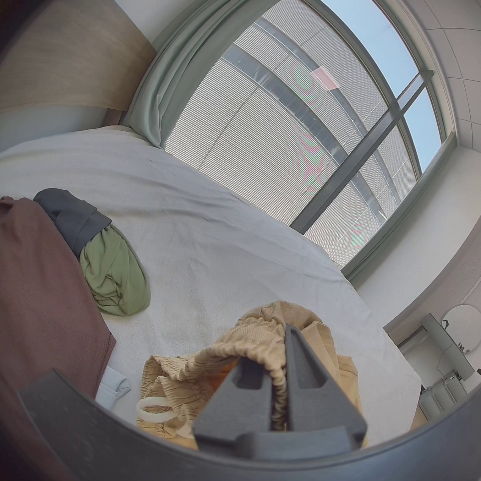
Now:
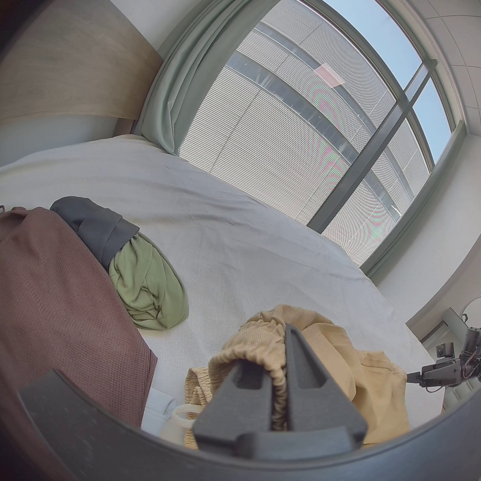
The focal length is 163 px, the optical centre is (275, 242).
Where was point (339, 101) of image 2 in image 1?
[334, 104]
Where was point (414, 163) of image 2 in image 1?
[404, 171]
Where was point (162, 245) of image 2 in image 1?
[133, 237]
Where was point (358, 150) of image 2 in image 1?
[348, 154]
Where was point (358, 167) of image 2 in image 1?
[345, 170]
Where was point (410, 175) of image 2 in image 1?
[399, 182]
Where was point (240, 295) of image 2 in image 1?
[203, 289]
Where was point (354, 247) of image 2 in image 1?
[339, 249]
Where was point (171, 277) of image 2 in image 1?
[135, 268]
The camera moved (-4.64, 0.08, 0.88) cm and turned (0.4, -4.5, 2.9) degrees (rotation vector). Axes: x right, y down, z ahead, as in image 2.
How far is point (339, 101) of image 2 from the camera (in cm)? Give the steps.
Same point in image 1: (334, 104)
Lens distortion: too large to triangulate
Estimated depth: about 99.3 cm
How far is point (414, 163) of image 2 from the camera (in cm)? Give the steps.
Same point in image 1: (404, 171)
Lens distortion: too large to triangulate
Estimated depth: about 141.5 cm
